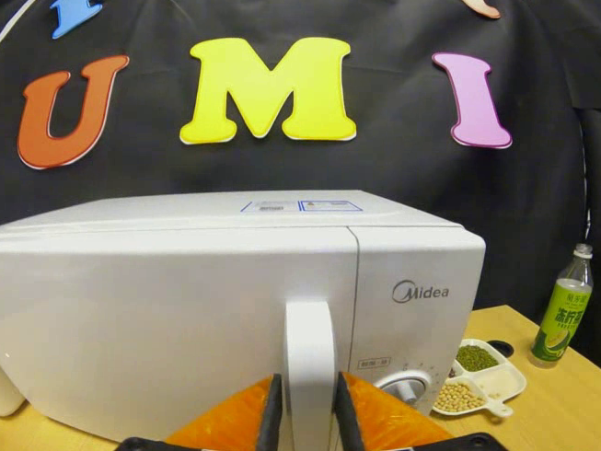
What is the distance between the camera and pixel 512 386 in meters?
0.239

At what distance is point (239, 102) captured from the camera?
544mm

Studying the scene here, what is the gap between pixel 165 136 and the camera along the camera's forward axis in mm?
528

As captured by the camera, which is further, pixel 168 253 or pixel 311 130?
pixel 311 130

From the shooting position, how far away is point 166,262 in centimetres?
12.7

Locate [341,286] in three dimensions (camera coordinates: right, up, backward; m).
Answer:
(0.019, -0.032, -0.132)

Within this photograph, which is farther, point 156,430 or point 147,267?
point 156,430

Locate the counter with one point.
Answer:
(552,412)

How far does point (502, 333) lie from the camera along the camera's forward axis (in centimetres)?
37.3

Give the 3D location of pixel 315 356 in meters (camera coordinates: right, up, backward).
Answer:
(0.006, -0.062, -0.111)

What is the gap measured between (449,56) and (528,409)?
0.802m

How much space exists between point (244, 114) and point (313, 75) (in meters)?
0.176

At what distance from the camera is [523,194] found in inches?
21.60

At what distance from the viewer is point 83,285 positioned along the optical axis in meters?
0.125

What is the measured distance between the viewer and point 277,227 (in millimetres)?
146

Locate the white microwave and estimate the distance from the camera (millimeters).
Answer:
(156, 320), 131 millimeters

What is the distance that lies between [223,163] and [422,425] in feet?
1.845

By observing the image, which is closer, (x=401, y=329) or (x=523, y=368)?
(x=401, y=329)

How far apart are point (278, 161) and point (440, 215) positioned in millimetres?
360
